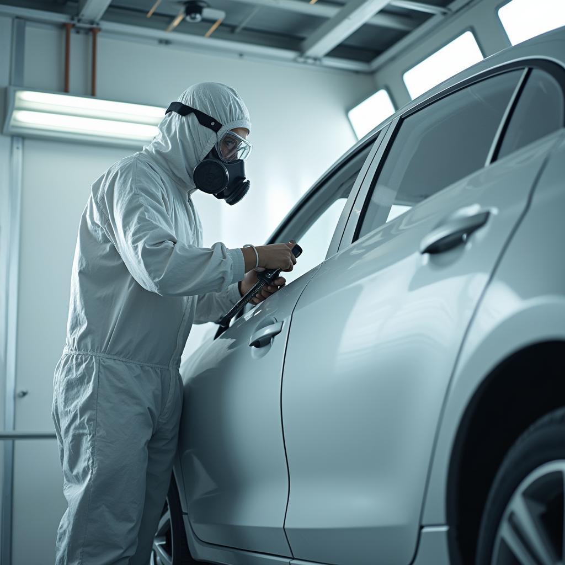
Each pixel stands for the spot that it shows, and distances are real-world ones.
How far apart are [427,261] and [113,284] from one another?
1.14m

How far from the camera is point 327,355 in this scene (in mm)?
1365

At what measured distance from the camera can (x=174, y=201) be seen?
214cm

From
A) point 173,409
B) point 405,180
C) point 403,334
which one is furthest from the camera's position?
point 173,409

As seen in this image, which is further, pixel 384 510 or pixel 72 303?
pixel 72 303

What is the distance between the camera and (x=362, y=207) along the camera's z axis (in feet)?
5.63

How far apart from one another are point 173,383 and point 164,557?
633mm

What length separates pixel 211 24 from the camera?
496 centimetres

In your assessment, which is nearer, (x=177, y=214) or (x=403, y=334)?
(x=403, y=334)

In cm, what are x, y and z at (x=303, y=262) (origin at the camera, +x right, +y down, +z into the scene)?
(6, -6, 199)

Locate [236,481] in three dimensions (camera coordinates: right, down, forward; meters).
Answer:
(-0.11, 0.49, 1.76)

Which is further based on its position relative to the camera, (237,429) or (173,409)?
(173,409)

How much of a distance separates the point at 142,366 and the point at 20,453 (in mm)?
2577

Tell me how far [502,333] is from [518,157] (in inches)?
12.0

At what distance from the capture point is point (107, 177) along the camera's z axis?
2.06 meters

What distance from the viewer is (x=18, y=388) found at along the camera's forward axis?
422 cm

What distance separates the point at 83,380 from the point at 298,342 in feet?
2.48

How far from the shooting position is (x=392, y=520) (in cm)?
116

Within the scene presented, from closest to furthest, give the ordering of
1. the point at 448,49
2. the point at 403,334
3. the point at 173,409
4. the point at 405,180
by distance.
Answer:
the point at 403,334 < the point at 405,180 < the point at 173,409 < the point at 448,49

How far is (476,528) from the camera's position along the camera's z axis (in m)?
1.07

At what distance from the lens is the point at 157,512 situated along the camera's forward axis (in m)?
2.14

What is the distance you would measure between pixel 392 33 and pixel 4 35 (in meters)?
2.66

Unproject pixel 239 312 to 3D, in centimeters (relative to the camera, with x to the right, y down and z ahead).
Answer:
(-14, 10, 229)
